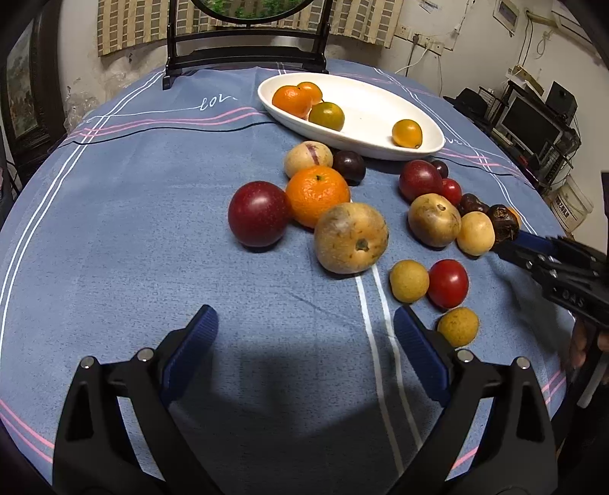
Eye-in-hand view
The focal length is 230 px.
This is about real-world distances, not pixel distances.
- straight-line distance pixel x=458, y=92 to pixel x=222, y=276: 1709 millimetres
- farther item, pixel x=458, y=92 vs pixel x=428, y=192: pixel x=458, y=92
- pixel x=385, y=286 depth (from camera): 143 millimetres
